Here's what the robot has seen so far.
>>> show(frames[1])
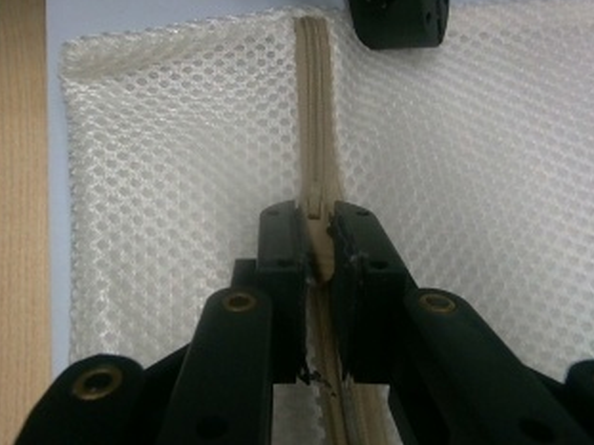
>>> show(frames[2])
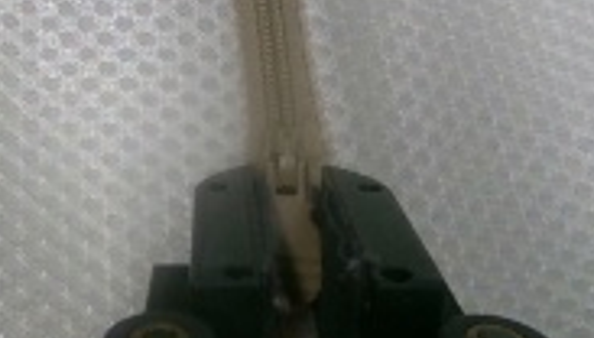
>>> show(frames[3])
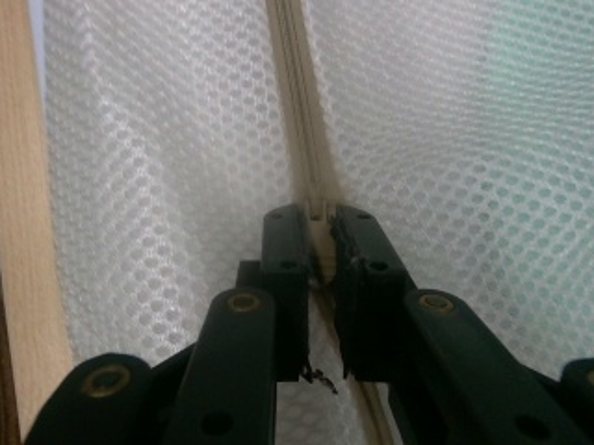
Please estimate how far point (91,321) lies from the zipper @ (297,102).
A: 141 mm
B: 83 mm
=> B: 83 mm
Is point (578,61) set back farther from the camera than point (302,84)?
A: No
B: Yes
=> B: Yes
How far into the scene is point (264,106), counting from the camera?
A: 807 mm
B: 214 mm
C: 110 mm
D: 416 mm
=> C: 110 mm
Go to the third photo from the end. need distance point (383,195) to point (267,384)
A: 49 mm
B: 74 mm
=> B: 74 mm
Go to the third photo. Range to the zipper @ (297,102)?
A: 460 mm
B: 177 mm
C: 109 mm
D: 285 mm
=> C: 109 mm
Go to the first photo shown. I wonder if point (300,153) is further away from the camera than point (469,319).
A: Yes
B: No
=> A: Yes
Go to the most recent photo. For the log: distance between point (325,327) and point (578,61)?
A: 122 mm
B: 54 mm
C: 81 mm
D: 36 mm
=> A: 122 mm
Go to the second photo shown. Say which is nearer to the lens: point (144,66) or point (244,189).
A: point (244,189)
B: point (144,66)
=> A: point (244,189)
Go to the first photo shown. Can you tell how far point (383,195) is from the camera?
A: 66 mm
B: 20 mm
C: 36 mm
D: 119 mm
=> D: 119 mm
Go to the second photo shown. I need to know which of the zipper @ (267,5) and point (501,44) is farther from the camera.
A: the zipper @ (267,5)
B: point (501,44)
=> B: point (501,44)
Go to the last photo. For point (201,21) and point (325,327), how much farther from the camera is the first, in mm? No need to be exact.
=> 21 mm.
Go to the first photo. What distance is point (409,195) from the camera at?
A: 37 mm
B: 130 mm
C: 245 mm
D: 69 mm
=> B: 130 mm
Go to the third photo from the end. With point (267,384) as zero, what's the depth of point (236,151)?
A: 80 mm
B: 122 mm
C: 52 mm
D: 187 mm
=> C: 52 mm
